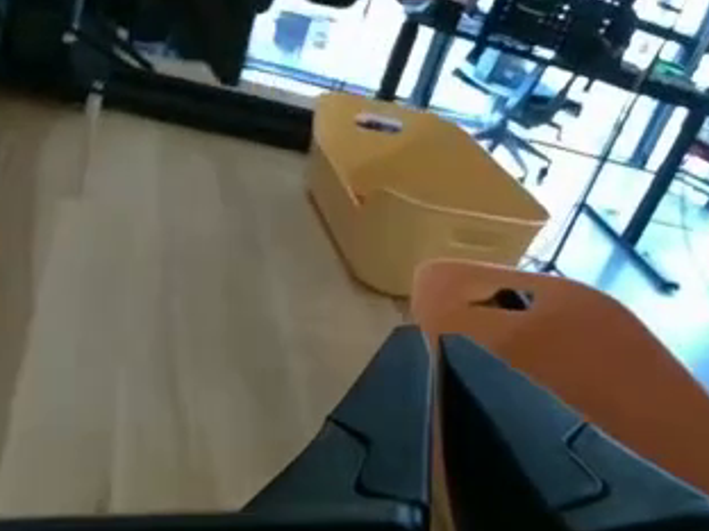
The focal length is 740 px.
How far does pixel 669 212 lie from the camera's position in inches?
158.78

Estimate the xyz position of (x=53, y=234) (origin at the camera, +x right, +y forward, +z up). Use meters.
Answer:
(-0.182, 0.450, 0.019)

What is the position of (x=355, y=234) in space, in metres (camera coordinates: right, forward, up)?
(0.002, 0.514, 0.022)

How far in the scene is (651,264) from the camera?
327.9 centimetres

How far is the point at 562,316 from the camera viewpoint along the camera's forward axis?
43.8cm

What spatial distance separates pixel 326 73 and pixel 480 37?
141.2 centimetres

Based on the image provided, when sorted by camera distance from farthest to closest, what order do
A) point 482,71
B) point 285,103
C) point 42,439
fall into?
point 482,71
point 285,103
point 42,439

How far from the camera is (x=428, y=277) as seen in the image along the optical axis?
0.39 meters

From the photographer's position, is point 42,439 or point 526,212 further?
point 526,212

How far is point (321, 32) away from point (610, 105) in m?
1.49

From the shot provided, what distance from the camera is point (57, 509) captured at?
0.29 meters

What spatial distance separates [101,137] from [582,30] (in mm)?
2099

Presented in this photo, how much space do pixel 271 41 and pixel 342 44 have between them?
0.34 metres

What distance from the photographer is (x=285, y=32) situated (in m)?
3.50

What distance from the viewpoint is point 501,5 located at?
2255 mm

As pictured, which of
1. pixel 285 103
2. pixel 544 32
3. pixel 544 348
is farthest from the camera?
pixel 544 32

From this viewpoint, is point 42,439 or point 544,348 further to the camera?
point 544,348

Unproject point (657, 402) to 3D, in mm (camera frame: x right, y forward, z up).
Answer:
(163, 391, -73)

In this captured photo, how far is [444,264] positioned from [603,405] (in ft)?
0.42

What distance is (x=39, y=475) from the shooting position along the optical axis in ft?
0.99

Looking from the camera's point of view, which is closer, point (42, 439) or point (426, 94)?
point (42, 439)

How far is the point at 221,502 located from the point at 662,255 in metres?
3.47

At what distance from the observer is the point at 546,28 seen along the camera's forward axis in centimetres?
231.2
